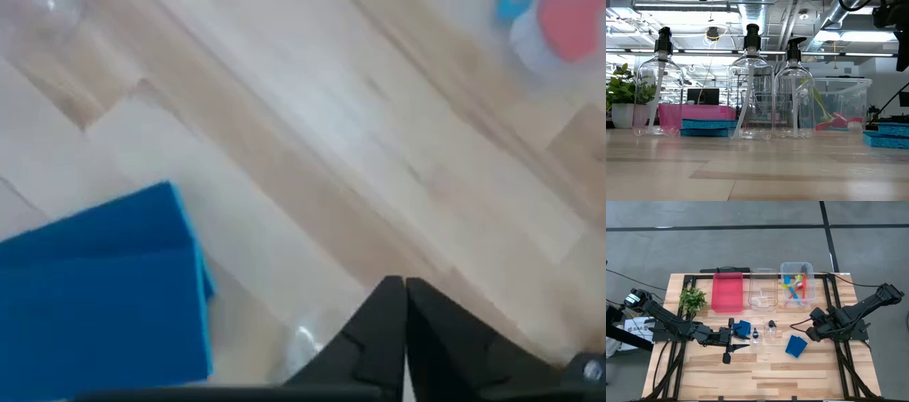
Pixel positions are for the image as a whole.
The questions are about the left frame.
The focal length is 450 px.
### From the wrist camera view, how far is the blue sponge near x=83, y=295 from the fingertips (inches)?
Straight-line range from the fingertips to the blue sponge near x=83, y=295: 6.8 in.

